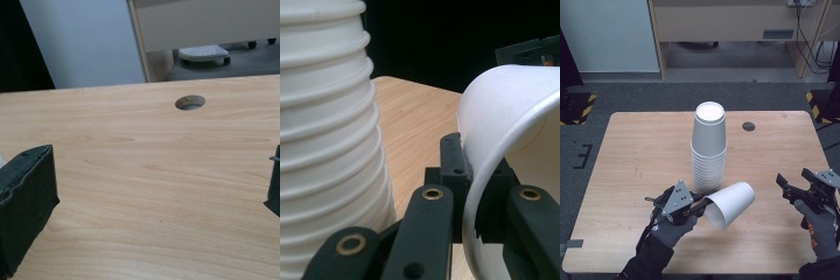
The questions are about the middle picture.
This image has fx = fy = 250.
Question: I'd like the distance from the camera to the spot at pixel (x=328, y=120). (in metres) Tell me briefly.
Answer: The depth of the spot at pixel (x=328, y=120) is 0.109 m.

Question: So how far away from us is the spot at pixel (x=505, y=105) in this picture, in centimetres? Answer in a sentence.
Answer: The camera is separated from the spot at pixel (x=505, y=105) by 8.5 cm.

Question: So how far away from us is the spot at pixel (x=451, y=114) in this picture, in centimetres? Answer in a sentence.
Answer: The camera is separated from the spot at pixel (x=451, y=114) by 47.5 cm.

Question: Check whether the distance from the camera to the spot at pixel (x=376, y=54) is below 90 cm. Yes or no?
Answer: no

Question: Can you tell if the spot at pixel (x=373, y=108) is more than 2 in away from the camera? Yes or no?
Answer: yes

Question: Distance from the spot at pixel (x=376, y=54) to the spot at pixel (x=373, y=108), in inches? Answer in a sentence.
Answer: Taking depth into account, the spot at pixel (x=373, y=108) and the spot at pixel (x=376, y=54) are 56.5 in apart.

